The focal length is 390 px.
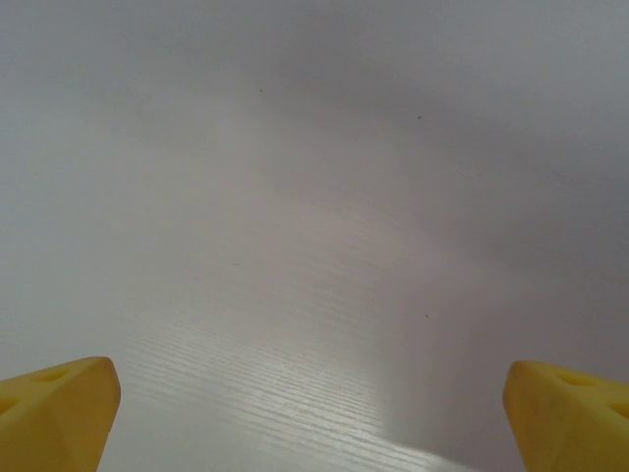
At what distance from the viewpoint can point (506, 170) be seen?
0.188 m

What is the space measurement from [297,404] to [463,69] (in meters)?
0.185

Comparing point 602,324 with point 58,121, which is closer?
point 58,121

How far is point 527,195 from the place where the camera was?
190 mm

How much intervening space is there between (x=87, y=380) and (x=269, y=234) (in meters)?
0.114

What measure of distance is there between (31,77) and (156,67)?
0.057 meters

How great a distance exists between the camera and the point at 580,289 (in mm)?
199

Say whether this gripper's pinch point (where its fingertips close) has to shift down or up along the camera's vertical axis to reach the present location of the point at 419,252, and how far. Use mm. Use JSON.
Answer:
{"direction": "up", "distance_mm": 26}

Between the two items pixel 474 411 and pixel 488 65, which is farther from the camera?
pixel 474 411

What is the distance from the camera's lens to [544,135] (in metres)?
0.186

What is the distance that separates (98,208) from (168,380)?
9.2 cm

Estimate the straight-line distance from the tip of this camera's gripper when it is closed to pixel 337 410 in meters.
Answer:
0.123

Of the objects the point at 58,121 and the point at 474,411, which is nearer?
the point at 58,121

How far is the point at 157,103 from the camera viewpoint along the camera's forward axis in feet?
0.580

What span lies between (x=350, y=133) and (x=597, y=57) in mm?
123

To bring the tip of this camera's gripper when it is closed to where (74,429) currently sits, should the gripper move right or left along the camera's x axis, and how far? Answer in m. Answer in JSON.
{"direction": "left", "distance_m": 0.050}

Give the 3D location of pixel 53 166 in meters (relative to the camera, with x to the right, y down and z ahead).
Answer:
(-0.121, -0.033, 0.180)

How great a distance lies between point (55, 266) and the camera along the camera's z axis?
0.187 metres

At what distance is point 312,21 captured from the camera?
0.174 meters

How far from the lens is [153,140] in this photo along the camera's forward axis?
17.9 centimetres

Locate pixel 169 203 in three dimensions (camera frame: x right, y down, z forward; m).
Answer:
(-0.068, -0.016, 0.184)

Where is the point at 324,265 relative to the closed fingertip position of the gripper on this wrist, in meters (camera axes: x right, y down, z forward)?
(0.005, -0.020, 0.099)

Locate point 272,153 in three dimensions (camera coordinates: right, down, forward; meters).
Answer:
(-0.018, -0.039, 0.182)

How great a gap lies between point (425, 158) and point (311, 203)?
5.9 cm

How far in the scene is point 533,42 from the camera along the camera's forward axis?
0.587 feet
